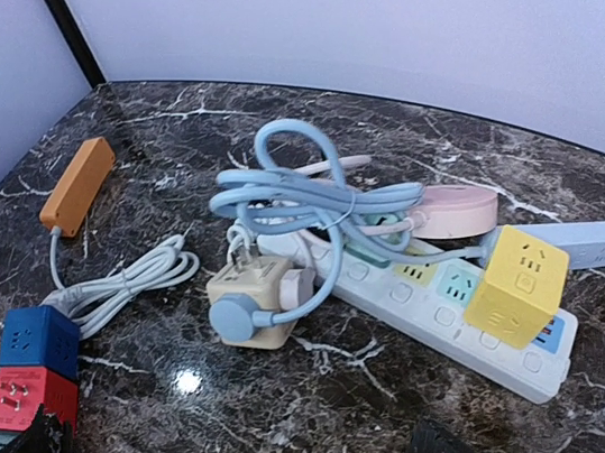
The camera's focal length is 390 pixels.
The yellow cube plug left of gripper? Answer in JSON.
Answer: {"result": false}
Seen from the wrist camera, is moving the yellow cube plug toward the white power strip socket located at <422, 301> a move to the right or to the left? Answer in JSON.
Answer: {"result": "left"}
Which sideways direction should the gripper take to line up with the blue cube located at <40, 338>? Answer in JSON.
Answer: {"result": "left"}
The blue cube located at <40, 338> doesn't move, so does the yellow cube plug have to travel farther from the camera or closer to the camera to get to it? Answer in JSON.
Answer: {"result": "farther"}
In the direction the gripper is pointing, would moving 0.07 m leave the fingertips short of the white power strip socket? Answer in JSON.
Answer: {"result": true}
